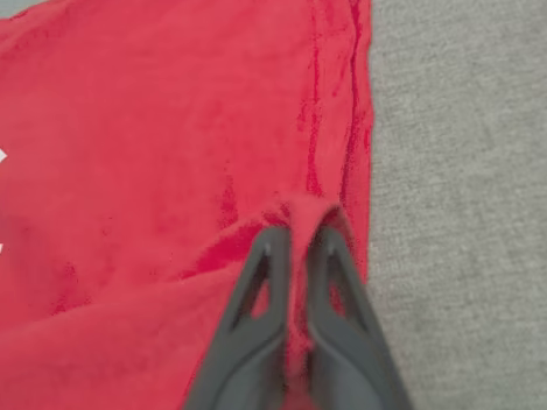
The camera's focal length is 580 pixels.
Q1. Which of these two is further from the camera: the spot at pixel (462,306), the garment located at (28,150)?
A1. garment located at (28,150)

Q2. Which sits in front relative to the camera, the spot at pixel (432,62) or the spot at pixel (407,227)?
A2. spot at pixel (407,227)

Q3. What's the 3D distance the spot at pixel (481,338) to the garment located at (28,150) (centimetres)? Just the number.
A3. 18.3

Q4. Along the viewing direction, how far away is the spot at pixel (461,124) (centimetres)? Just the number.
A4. 17.2

